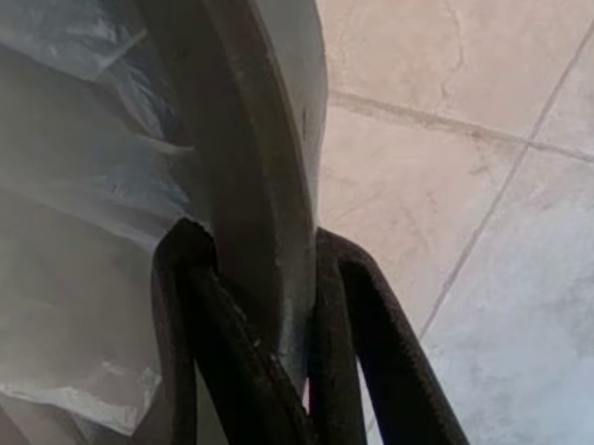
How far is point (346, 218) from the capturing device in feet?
1.563

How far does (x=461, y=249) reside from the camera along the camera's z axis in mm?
514

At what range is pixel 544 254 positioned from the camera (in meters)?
0.536

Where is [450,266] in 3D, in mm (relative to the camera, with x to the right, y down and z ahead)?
(84, 25, 518)

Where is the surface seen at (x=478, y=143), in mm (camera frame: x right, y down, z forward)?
(91, -39, 478)

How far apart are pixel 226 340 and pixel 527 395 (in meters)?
0.531

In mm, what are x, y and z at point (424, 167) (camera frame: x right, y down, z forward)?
(64, -27, 475)

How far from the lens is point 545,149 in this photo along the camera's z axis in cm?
49.5

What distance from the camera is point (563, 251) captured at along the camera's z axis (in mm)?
539

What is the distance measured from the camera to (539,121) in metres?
0.483

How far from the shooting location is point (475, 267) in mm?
524

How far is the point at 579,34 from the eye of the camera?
1.517ft

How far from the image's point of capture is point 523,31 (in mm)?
452
